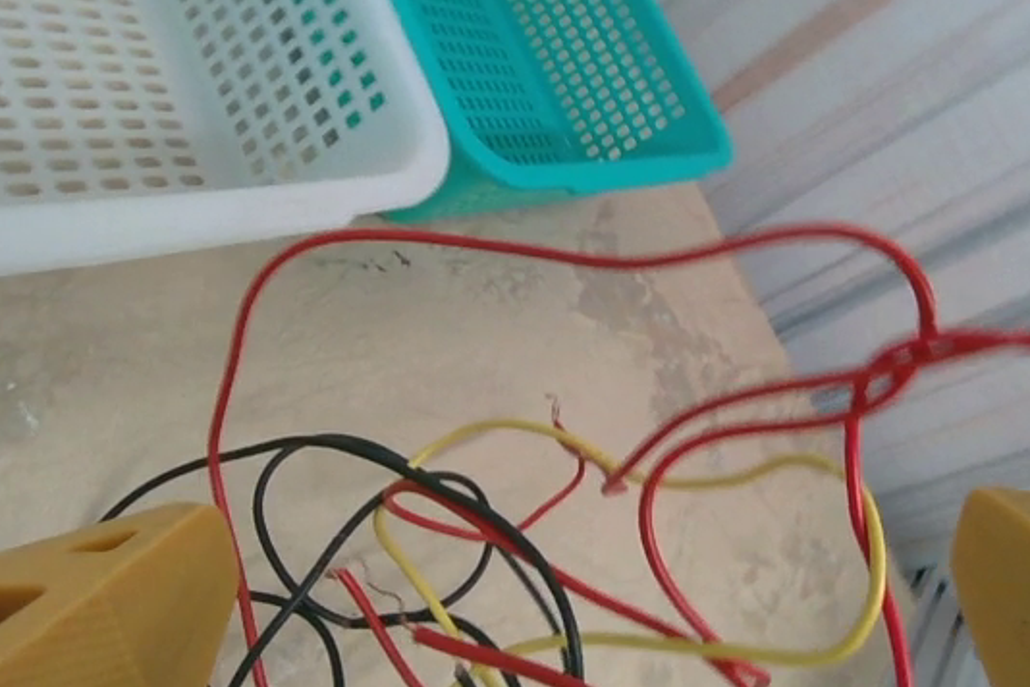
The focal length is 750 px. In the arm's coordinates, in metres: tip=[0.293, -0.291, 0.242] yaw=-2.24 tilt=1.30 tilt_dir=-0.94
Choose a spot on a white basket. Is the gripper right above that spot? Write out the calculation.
White basket: at (193, 70)
Spot straight below the gripper: below the picture
Error right in the picture ≈ -0.058 m
Error up in the picture ≈ 0.257 m
Picture right, in the arm's axes = (cos(yaw), sin(yaw)) = (cos(-2.24), sin(-2.24)) = (-0.620, -0.784)
Picture up, in the arm's axes = (-sin(yaw), cos(yaw)) = (0.784, -0.620)
Move = error right × picture right + error up × picture up = -0.058 × (-0.620, -0.784) + 0.257 × (0.784, -0.620) = (0.237, -0.114) m
New position = tip + move = (0.293, -0.291) + (0.237, -0.114) = (0.530, -0.405) m
Distance to move = √(0.237² + (-0.114)²) = 0.263 m
Lined up (within 0.02 m)? 0.263 ≥ 0.02, so no
